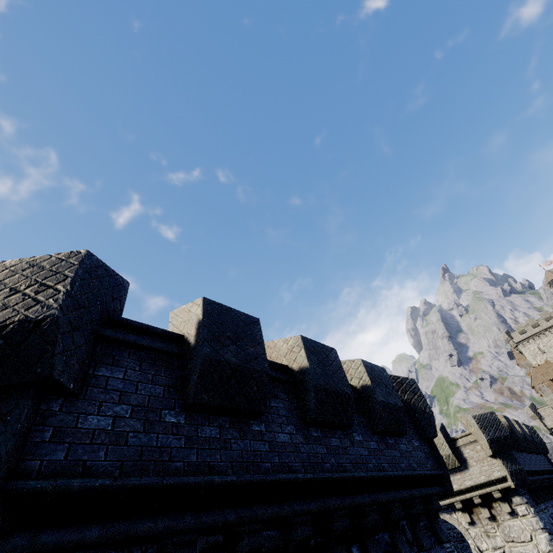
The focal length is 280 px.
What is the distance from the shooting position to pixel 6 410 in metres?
2.72

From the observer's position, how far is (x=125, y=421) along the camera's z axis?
340 cm

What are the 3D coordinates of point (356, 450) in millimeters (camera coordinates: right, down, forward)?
(1708, 3747, 6033)

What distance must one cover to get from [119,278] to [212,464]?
10.4 feet

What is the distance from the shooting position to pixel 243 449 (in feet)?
13.9

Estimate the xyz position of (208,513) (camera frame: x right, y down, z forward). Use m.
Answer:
(-0.83, 2.92, 3.46)

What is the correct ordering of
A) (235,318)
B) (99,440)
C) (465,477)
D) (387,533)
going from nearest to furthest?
1. (99,440)
2. (235,318)
3. (387,533)
4. (465,477)

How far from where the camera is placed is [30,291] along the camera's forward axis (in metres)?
3.37

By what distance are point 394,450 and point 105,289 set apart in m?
7.46

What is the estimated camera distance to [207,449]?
3.86 meters

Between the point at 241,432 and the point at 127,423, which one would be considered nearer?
the point at 127,423

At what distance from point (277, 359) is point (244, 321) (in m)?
1.85

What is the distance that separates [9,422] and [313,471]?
4.34 m

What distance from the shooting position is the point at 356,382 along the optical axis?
25.2ft

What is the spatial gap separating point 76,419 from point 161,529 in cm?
150

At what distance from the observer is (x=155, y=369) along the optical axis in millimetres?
4078

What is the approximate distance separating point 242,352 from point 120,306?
2120 mm

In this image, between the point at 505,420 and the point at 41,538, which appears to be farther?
the point at 505,420

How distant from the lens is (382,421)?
270 inches

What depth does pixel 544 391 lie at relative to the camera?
170ft

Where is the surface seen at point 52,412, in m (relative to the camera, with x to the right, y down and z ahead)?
(-2.36, 1.45, 2.98)

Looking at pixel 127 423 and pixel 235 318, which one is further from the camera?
pixel 235 318

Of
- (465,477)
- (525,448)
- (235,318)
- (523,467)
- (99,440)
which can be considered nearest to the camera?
(99,440)
